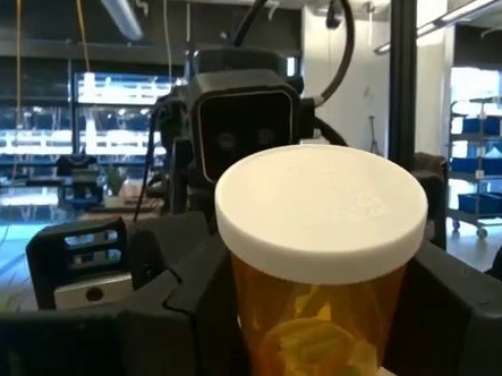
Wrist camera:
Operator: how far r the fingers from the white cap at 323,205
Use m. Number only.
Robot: 0.039
